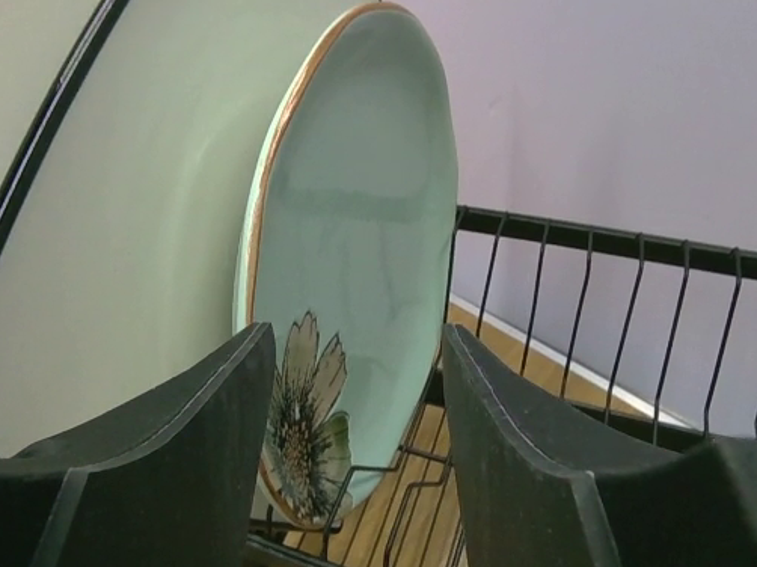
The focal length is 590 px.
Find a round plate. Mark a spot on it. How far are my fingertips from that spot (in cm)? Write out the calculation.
Where the fingertips would meet: pixel (355, 338), depth ~ 14.9 cm
Round plate: pixel (344, 248), depth ~ 23.3 cm
Forward = object depth - fingertip depth = 23.3 - 14.9 = 8.4 cm
Right of the fingertips ~ -0.8 cm
Down from the fingertips ~ -2.5 cm
Distance = sqrt(forward**2 + right**2 + down**2) = sqrt(8.4**2 + (-0.8)**2 + (-2.5)**2) = 8.8 cm
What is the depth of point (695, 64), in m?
0.385
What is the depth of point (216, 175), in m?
0.176
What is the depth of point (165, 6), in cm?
14.7
